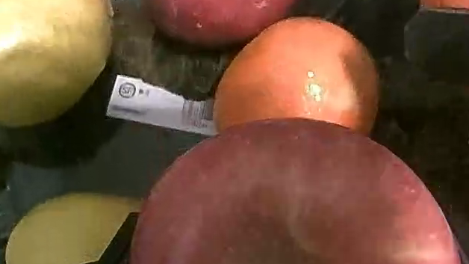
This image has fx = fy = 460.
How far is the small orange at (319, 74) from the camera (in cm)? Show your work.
Physical span ≈ 5.5 cm
Opposite edges: (225, 73), (377, 76)
Span in the image = √((377 − 225)² + (76 − 73)²) = 152 px
Distance = focal length × physical span / span in the image = 460 × 5.5 / 152 = 16.6 cm
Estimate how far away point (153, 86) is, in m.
0.201
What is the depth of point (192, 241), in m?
0.076
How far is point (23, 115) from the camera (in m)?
0.153
